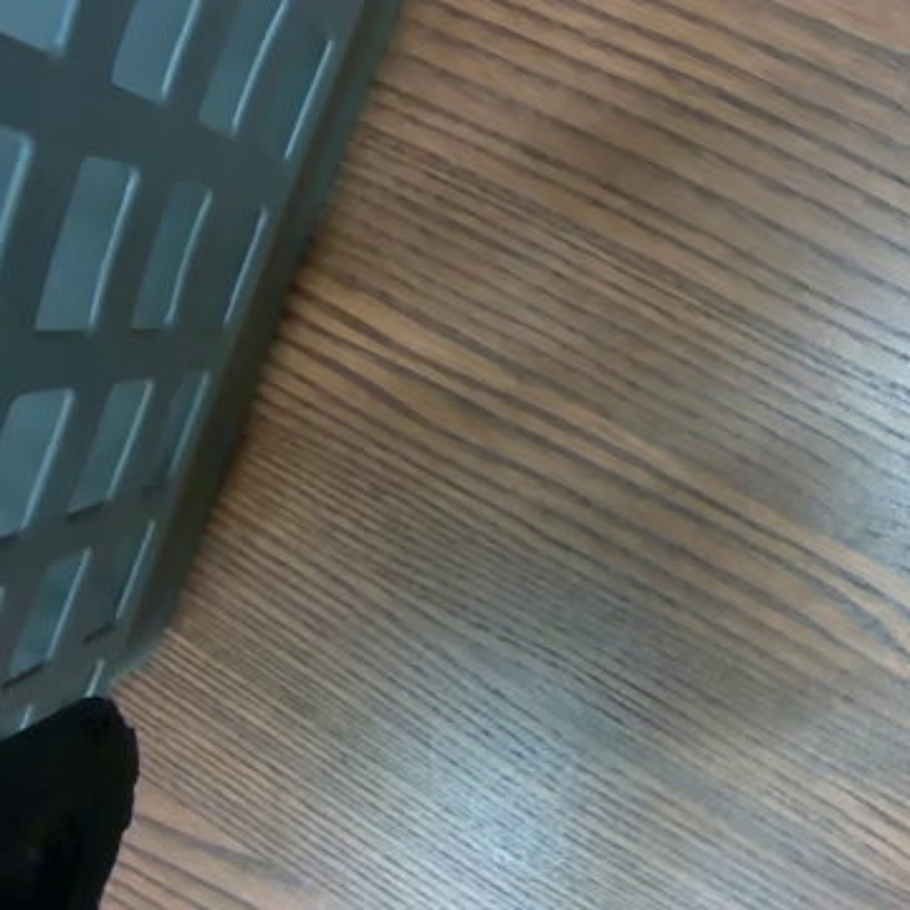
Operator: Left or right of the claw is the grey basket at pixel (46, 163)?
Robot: Left.
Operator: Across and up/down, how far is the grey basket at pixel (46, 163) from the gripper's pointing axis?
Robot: Left by 3.0 inches, then up by 2.3 inches.
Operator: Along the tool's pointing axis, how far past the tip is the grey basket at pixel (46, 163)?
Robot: Roughly 2.3 inches.
